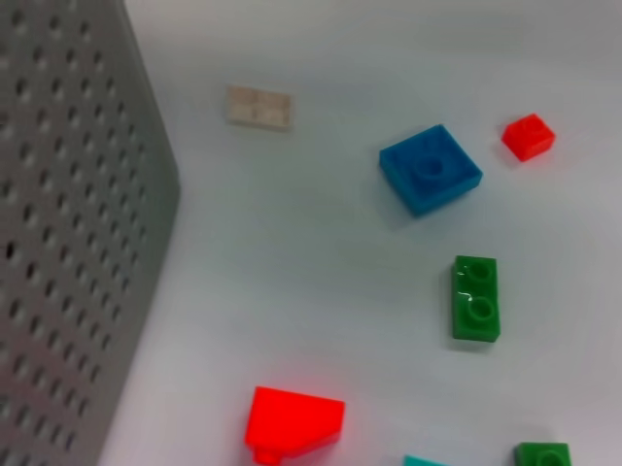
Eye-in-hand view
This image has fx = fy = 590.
If y coordinates were measured upward from the bottom edge of the photo, which of the green block at (476,303) or the blue block at (429,169) would have the larger y?
the blue block
Between the claim that the small red block at (528,136) is further left than the blue block at (429,169) and the claim that the blue block at (429,169) is further left than the small red block at (528,136), which is correct, the second claim or the first claim?
the second claim
Which would use up more space in a suitcase: the small red block at (528,136) or the blue block at (429,169)?
the blue block
To lose sight of the small red block at (528,136) as quickly as possible by panning, which way should the camera go, right or left?
left
If a robot planned a grasp for the small red block at (528,136) assuming it was the size of the blue block at (429,169), would it underestimate or overestimate the object's width?
overestimate
